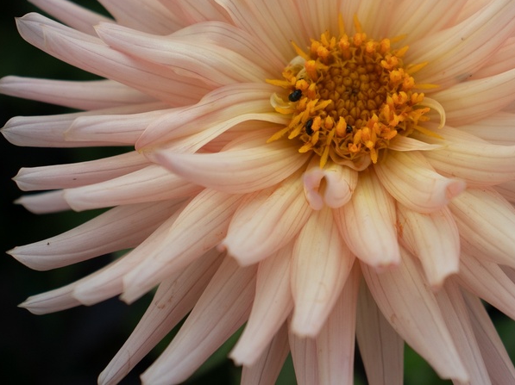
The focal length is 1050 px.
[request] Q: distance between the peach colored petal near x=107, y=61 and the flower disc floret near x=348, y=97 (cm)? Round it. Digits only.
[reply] 5
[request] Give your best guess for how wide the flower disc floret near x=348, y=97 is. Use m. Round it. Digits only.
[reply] 0.03
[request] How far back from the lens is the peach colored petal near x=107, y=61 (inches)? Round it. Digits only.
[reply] 7
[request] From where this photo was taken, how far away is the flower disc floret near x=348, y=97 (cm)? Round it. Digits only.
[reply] 19
